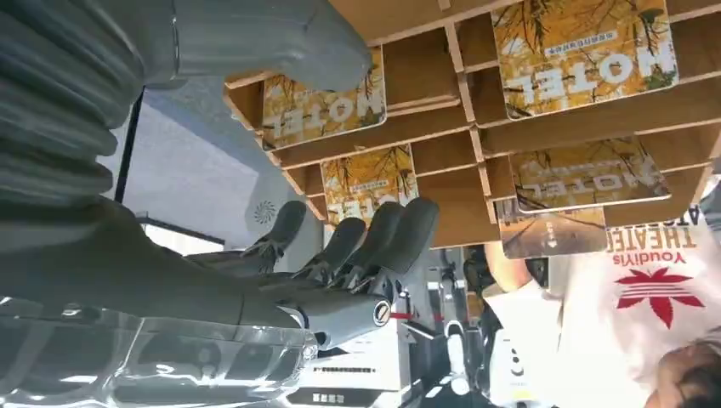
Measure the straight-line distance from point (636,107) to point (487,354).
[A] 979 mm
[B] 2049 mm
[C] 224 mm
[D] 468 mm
[B] 2049 mm
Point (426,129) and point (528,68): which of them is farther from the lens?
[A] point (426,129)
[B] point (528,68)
[A] point (426,129)
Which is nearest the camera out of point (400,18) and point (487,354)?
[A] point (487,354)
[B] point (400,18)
[B] point (400,18)
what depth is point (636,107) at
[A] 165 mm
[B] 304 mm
[A] 165 mm
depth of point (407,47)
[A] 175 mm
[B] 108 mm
[A] 175 mm
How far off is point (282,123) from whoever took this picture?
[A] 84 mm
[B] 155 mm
[B] 155 mm
